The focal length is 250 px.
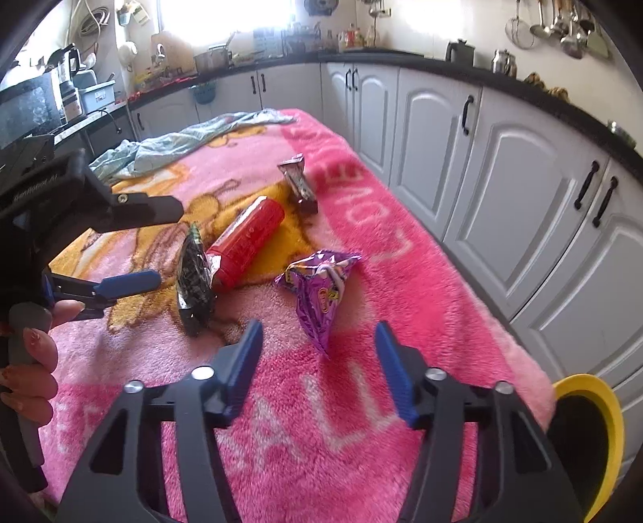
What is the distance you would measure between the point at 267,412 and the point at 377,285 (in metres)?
0.11

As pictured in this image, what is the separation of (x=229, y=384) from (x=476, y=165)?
0.78 m

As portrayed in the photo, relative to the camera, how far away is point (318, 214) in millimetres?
236

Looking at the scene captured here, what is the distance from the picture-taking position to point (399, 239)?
0.679ft

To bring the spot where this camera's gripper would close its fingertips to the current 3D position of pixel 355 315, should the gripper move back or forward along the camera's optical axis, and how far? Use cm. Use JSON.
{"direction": "forward", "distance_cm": 3.2}

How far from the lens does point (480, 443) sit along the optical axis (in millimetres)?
51

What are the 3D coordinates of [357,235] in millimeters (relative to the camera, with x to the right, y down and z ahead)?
(33, -25, 213)

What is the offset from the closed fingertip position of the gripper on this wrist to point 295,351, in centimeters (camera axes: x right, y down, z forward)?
(-1.6, 1.7, 1.6)

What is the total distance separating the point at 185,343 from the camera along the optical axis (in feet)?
0.49

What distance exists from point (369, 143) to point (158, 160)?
40.75 inches

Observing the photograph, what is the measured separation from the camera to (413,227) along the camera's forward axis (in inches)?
8.50

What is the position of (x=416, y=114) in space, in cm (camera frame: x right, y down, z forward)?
(35.6, -55.0, 72.9)

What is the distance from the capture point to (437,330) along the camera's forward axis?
0.14m

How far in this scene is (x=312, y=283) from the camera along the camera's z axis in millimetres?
137

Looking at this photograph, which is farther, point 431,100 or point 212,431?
point 431,100

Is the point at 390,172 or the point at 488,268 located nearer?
the point at 488,268

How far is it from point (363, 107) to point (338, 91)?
0.30 meters

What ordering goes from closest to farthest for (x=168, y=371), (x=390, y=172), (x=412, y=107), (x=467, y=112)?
(x=168, y=371), (x=467, y=112), (x=412, y=107), (x=390, y=172)

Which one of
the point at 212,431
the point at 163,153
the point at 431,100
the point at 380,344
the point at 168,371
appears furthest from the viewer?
the point at 431,100

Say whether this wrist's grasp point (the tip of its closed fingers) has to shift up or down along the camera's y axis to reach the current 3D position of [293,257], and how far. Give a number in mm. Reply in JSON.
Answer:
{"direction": "up", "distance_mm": 42}

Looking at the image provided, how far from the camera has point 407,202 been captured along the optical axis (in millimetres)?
1013

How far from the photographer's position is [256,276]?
0.613 ft

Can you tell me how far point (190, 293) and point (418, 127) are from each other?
3.017 feet

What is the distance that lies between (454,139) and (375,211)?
0.64 meters

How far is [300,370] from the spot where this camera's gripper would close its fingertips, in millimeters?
30

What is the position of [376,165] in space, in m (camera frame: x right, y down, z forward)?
(0.287, -0.500, 1.157)

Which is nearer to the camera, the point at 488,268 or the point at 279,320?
the point at 279,320
